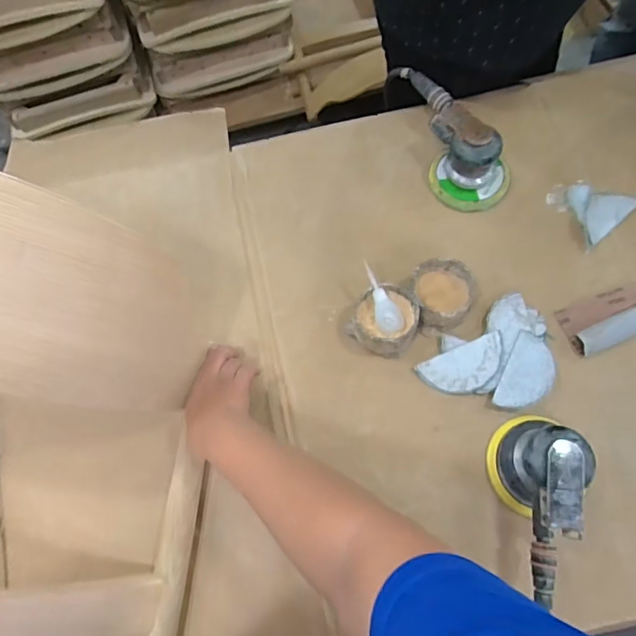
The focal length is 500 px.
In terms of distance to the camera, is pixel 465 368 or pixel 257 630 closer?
pixel 257 630

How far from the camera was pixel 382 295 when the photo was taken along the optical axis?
648 millimetres

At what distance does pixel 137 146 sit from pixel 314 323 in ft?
1.511

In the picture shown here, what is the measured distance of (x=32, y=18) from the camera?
1165mm

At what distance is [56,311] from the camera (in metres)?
0.440

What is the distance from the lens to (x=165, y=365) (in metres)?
0.548

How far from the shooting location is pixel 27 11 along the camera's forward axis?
1.148 meters

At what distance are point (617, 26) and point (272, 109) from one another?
0.974 m

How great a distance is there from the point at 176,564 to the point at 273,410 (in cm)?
20.5

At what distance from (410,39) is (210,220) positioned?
41.1cm

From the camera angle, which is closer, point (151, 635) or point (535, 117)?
point (151, 635)

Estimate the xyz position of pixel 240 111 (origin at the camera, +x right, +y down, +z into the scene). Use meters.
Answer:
(-0.248, -0.659, 1.601)

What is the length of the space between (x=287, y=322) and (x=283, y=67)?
3.708ft

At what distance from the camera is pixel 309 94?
1.495 metres

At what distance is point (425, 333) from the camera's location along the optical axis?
0.673 metres

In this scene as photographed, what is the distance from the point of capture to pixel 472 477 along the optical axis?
60.5cm

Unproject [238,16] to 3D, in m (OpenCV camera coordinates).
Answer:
(-0.219, -0.834, 1.389)

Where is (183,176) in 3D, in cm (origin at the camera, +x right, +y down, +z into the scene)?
(-21.2, -22.3, 79.0)

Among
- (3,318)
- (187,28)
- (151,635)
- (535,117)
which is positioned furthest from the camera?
(187,28)

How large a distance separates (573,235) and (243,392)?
19.91 inches

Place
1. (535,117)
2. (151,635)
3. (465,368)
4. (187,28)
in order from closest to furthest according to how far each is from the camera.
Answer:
1. (151,635)
2. (465,368)
3. (535,117)
4. (187,28)

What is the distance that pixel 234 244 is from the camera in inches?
28.95

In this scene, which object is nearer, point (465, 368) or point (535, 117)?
point (465, 368)
